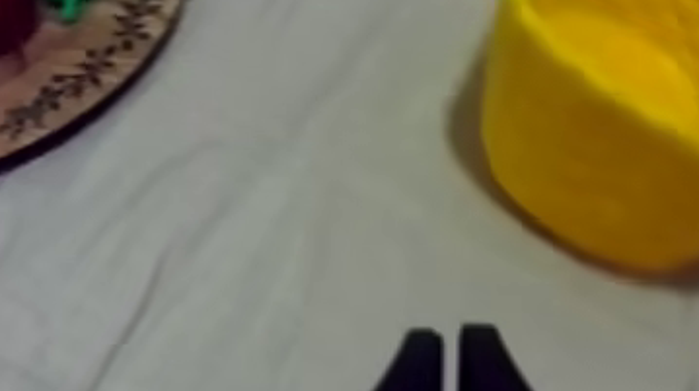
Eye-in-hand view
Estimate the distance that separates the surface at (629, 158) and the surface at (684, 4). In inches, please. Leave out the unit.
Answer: 8.4
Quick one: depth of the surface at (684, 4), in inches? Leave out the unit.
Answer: 17.6
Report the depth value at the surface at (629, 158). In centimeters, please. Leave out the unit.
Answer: 29.5
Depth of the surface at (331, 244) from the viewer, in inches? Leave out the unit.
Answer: 13.3
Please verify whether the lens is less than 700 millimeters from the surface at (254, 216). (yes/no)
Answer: Yes.
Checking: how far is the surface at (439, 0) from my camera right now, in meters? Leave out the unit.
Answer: 0.454
